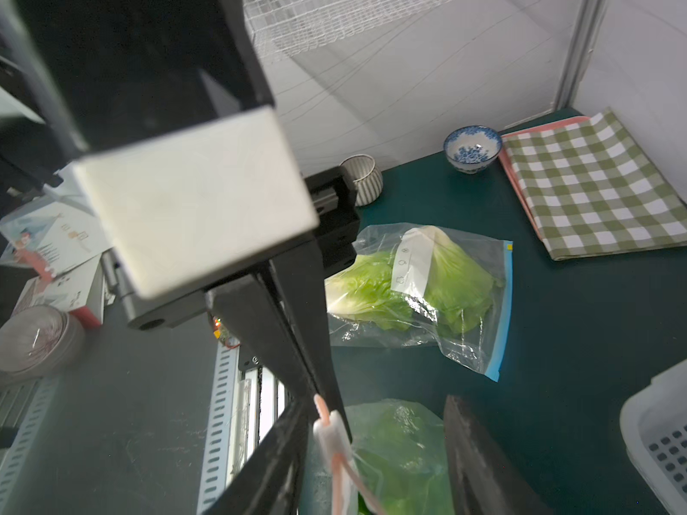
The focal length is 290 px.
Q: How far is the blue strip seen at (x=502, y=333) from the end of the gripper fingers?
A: Roughly 16.5 in.
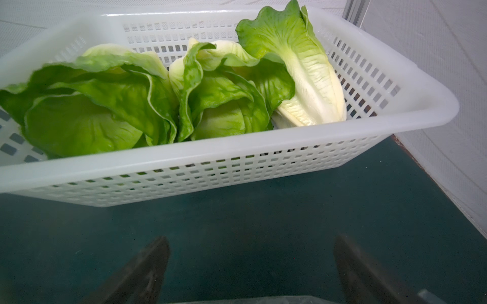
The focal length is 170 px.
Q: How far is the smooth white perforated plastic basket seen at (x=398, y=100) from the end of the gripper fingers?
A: Roughly 8.0 in.
